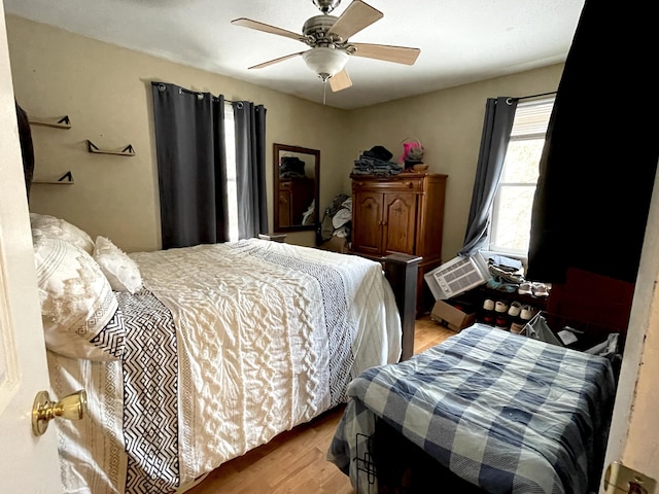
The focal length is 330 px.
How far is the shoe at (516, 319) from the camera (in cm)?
293.0
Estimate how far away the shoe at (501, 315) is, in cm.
301.8
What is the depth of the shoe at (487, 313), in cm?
309.6
